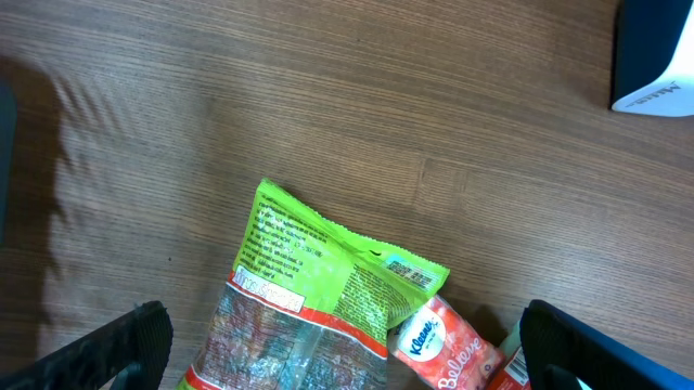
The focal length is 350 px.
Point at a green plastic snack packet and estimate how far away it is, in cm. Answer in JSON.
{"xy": [326, 285], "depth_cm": 22.2}
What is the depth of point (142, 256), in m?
0.242
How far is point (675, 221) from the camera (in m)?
0.313
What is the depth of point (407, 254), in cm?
24.0
